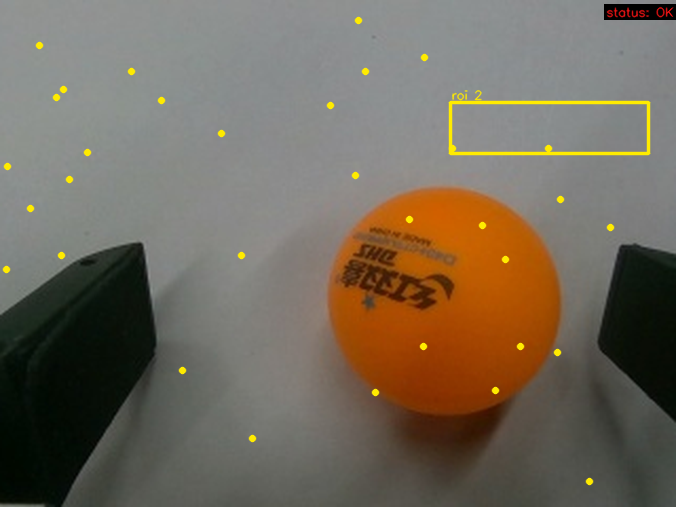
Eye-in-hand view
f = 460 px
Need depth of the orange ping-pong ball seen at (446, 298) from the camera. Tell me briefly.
Approximately 66 mm.
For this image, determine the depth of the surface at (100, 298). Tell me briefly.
I'd estimate 69 mm.
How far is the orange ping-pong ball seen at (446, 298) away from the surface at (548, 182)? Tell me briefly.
Approximately 75 mm.
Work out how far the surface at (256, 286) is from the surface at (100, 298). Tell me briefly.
39 mm
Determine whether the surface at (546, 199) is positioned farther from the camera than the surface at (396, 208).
Yep.
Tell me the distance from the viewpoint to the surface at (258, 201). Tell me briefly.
The depth is 114 mm.
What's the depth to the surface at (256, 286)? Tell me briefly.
Its depth is about 104 mm.
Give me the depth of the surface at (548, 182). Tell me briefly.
That's 124 mm.
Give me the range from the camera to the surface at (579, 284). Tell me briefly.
I'd say 111 mm.
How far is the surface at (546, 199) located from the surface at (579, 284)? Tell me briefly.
I'd say 24 mm.
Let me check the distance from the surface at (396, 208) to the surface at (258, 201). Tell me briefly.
The distance is about 47 mm.
